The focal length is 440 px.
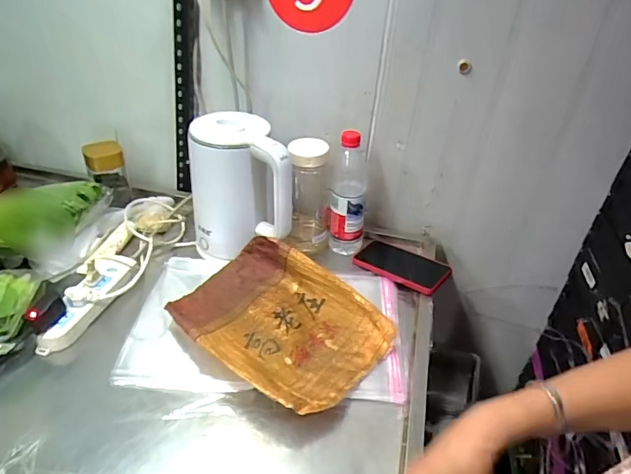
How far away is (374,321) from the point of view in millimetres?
658

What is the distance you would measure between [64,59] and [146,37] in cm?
21.0

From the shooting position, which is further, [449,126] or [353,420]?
[449,126]

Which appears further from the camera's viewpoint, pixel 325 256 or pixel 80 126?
pixel 80 126

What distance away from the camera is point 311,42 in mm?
743

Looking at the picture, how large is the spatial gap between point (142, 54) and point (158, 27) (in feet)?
0.280

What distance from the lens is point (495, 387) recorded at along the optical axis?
102.3 cm

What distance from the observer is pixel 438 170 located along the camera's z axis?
0.810 metres

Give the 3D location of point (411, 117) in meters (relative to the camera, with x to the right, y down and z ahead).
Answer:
(0.164, -0.204, 0.759)

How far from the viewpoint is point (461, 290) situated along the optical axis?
932 mm

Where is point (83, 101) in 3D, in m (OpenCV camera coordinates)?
(-0.530, -0.310, 1.016)

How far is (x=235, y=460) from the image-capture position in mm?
516

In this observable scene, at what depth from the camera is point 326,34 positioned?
0.719 meters

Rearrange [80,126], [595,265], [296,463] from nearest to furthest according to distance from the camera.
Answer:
[296,463] < [595,265] < [80,126]

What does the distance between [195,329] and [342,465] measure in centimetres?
26.1

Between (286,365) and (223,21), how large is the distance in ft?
1.765

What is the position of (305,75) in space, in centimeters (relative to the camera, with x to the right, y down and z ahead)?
(-1.8, -29.9, 82.2)

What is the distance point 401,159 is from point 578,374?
1.611 ft

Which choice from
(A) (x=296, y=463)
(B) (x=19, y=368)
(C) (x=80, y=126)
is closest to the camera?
(A) (x=296, y=463)

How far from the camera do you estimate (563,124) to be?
2.435 feet

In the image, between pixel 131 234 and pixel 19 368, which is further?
pixel 131 234

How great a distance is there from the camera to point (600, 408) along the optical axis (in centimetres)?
38.3

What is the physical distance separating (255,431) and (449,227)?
0.540 meters
